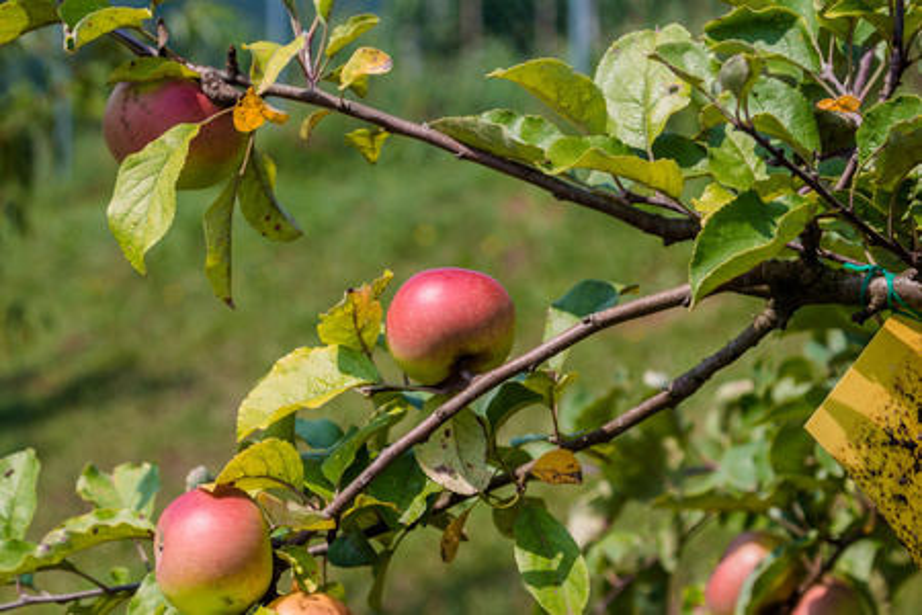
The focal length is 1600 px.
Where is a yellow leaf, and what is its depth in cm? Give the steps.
Position in the image: (255, 113)
Opposite edges: (234, 111), (287, 115)
Apparent span = √((287 − 234)² + (115 − 111)²) = 53 px
True span ≈ 2.7 cm
Distance from the camera = focal length × true span / apparent span = 1600 × 2.7 / 53 = 81.5 cm
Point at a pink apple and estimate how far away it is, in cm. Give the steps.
Position in the image: (164, 113)
Opposite edges: (109, 99), (240, 158)
Apparent span = √((240 − 109)² + (158 − 99)²) = 144 px
True span ≈ 7.8 cm
Distance from the camera = focal length × true span / apparent span = 1600 × 7.8 / 144 = 86.7 cm
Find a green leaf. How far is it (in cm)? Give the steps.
Position in the image: (148, 193)
Opposite edges: (126, 257), (179, 124)
Apparent span = √((179 − 126)² + (257 − 124)²) = 143 px
True span ≈ 7.2 cm
Distance from the camera = focal length × true span / apparent span = 1600 × 7.2 / 143 = 80.6 cm
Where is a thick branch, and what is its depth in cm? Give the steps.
Position in the image: (503, 376)
Opposite edges: (322, 511), (687, 285)
Apparent span = √((687 − 322)² + (511 − 285)²) = 429 px
True span ≈ 21.4 cm
Distance from the camera = focal length × true span / apparent span = 1600 × 21.4 / 429 = 79.8 cm
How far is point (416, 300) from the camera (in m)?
0.84
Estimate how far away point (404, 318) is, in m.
0.84
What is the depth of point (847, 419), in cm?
80.6
